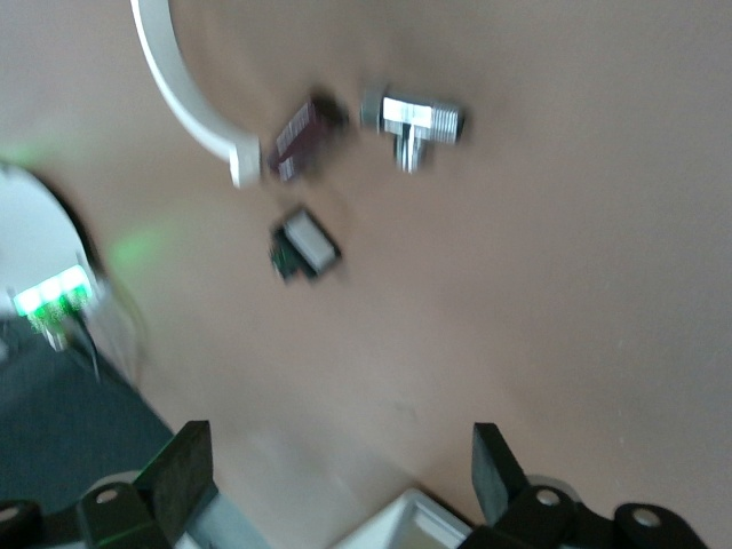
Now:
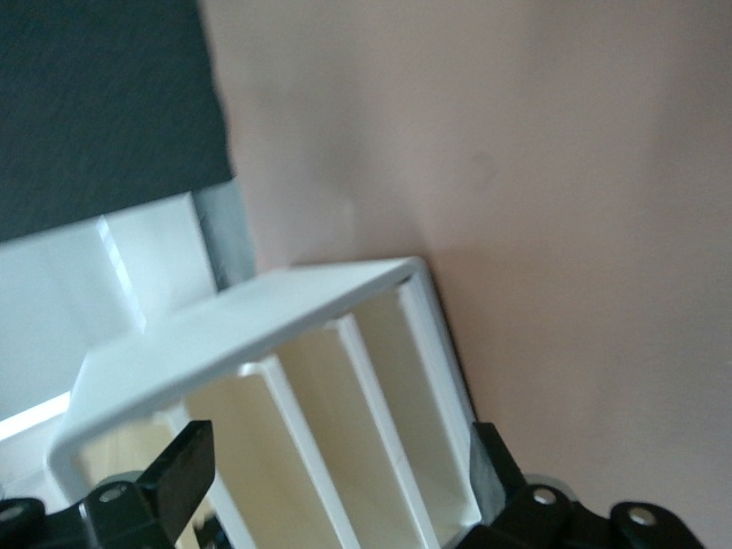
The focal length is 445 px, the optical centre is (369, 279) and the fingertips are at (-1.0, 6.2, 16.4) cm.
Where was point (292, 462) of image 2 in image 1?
out of view
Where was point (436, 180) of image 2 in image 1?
[384, 431]
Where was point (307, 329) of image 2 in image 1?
out of view
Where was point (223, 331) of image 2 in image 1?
out of view
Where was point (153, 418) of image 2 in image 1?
out of view
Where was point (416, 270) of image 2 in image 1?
[415, 499]
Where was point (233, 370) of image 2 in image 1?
out of view
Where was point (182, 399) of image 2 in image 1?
out of view
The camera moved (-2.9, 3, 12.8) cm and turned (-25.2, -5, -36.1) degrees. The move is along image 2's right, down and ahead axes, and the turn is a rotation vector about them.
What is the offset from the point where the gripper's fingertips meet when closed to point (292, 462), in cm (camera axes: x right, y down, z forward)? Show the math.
Match in image 1: out of view, so can't triangulate
Depth ≈ 37.3 cm
Right of the camera = (x - centre x) * depth / focal length = (292 - 369) * 37.3 / 445 = -6.5 cm
Down from the camera = (y - centre y) * depth / focal length = (462 - 279) * 37.3 / 445 = 15.3 cm
From the fingertips = (right, down, depth) - fingertips = (-6.5, 15.3, 37.3) - (-1.0, 6.2, 16.4) = (-5.5, 9.1, 20.9) cm
Would the fingertips close on that exact spot? no
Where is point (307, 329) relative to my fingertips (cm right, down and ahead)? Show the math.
Match in image 1: out of view, so can't triangulate
Depth ≈ 33.4 cm
Right of the camera = (x - centre x) * depth / focal length = (307 - 369) * 33.4 / 445 = -4.7 cm
Down from the camera = (y - centre y) * depth / focal length = (329 - 279) * 33.4 / 445 = 3.8 cm
From the fingertips = (right, down, depth) - fingertips = (-4.7, 3.8, 33.4) - (-1.0, 6.2, 16.4) = (-3.7, -2.4, 17.0) cm
Would the fingertips close on that exact spot? no
